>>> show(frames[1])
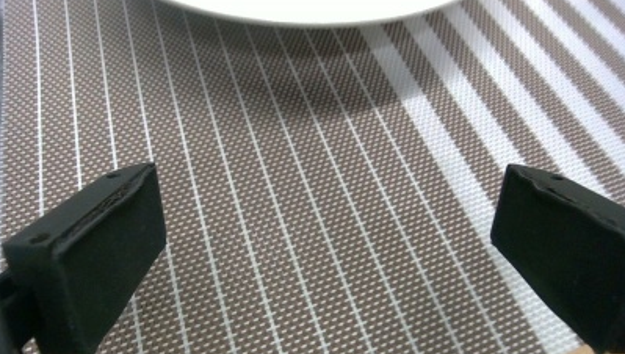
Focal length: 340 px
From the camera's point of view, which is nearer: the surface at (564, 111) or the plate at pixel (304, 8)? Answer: The plate at pixel (304, 8)
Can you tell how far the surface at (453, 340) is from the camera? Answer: 0.103 m
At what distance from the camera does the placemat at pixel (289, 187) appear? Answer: 0.122 m
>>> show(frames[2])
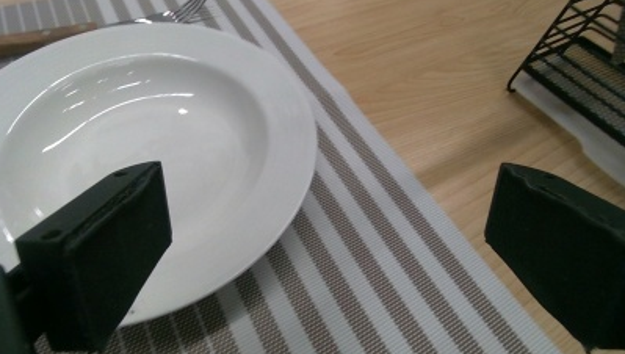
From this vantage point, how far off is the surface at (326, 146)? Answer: 0.247 m
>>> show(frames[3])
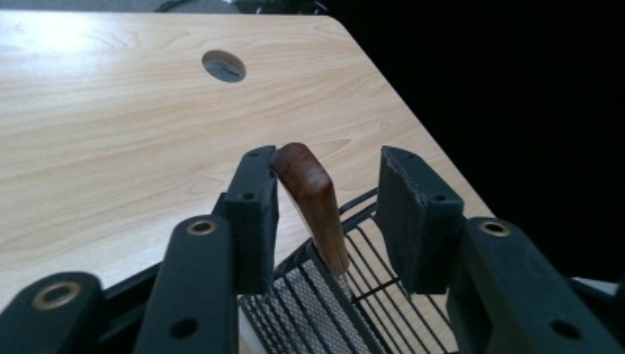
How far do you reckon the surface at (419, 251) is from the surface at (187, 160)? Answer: 0.251 m
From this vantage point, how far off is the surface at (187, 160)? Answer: 0.293 m
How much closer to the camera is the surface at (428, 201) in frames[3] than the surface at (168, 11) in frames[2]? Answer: 0.240 m
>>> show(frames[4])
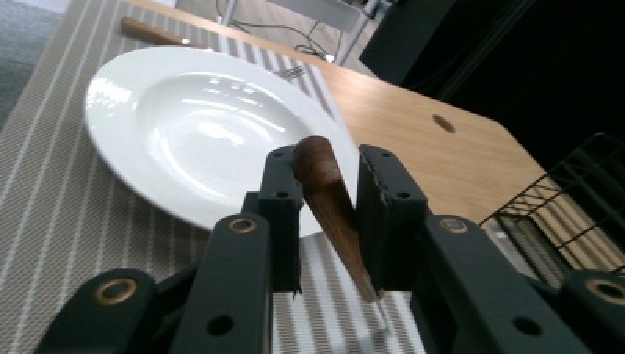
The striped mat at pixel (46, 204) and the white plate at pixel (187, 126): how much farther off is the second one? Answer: 0.088 m
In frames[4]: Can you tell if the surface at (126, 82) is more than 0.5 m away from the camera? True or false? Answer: False
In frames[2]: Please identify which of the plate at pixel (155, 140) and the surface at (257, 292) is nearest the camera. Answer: The surface at (257, 292)
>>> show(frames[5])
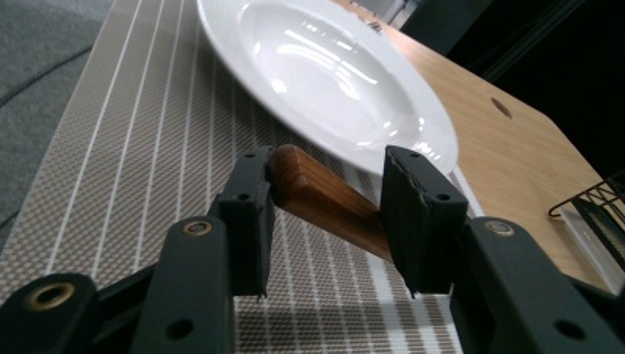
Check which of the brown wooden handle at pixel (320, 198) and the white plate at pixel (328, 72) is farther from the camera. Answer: The white plate
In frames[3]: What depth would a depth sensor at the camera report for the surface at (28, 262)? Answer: 0.205 m
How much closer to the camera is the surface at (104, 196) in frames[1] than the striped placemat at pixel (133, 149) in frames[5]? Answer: 0.082 m
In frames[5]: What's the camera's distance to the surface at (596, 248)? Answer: 0.335 m
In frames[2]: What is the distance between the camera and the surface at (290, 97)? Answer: 0.223 m
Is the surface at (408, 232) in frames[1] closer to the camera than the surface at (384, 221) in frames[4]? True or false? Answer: False
